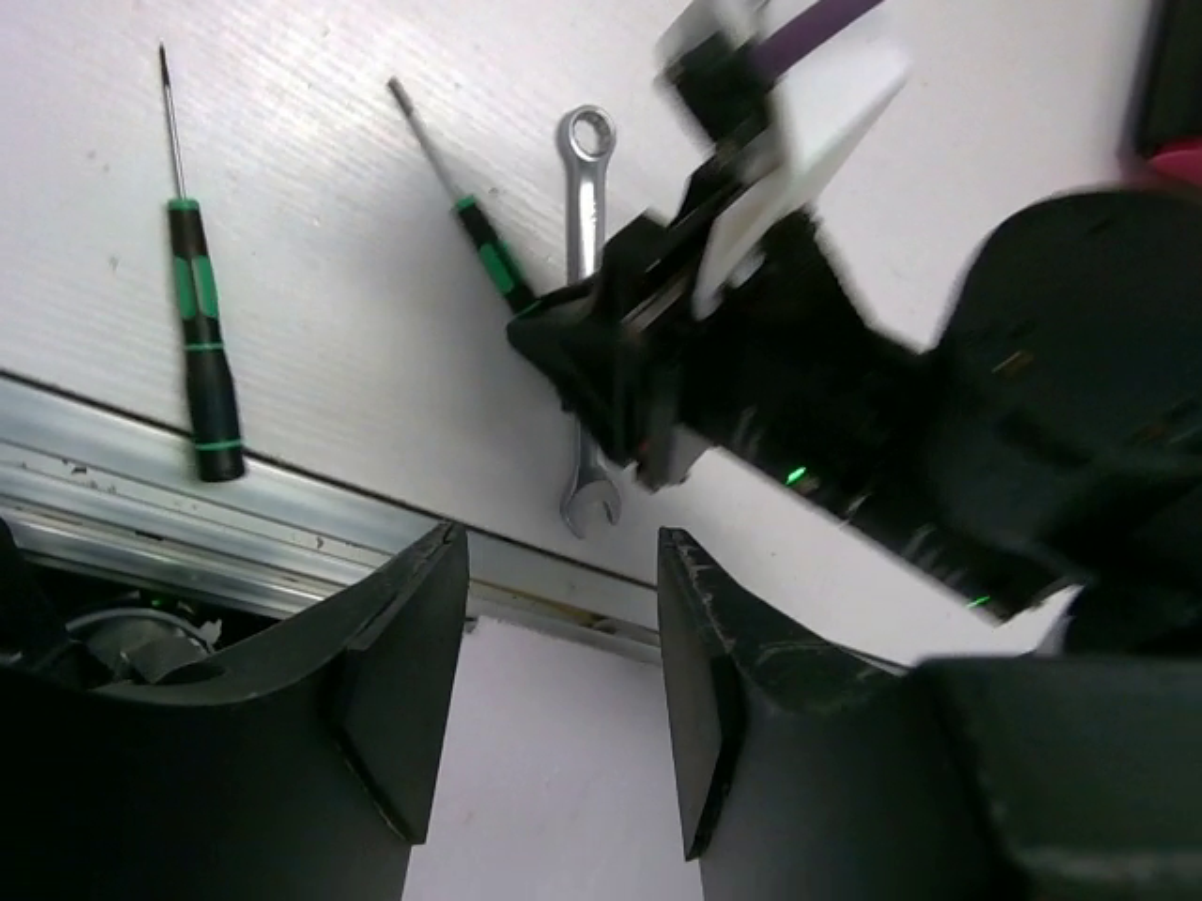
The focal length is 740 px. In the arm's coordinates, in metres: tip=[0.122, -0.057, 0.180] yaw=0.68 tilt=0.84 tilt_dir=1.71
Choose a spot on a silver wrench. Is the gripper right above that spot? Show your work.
Silver wrench: pixel (586, 141)
Where the gripper would land: (366, 428)
Gap right in the image ~ 0.099 m
Gap up in the image ~ 0.118 m
Image right, in the arm's axes = (cos(yaw), sin(yaw)) = (cos(0.68), sin(0.68)) = (0.778, 0.629)
Image up, in the arm's axes = (-sin(yaw), cos(yaw)) = (-0.629, 0.778)
Move = gap right * image right + gap up * image up = 0.099 * (0.778, 0.629) + 0.118 * (-0.629, 0.778) = (0.003, 0.154) m
Goal = tip + move = (0.122, -0.057) + (0.003, 0.154) = (0.125, 0.097) m
Length of the move = sqrt(0.003**2 + 0.154**2) = 0.154 m
Lined up (within 0.02 m)? 0.154 >= 0.02, so no
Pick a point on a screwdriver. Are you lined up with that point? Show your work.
Screwdriver: pixel (207, 366)
Where the gripper would land: (366, 428)
Gap right in the image ~ -0.055 m
Gap up in the image ~ 0.027 m
Image right, in the arm's axes = (cos(yaw), sin(yaw)) = (cos(0.68), sin(0.68)) = (0.778, 0.629)
Image up, in the arm's axes = (-sin(yaw), cos(yaw)) = (-0.629, 0.778)
Move = gap right * image right + gap up * image up = -0.055 * (0.778, 0.629) + 0.027 * (-0.629, 0.778) = (-0.060, -0.014) m
Goal = tip + move = (0.122, -0.057) + (-0.060, -0.014) = (0.062, -0.071) m
Length of the move = sqrt((-0.060)**2 + (-0.014)**2) = 0.062 m
Lined up (within 0.02 m)? 0.062 >= 0.02, so no
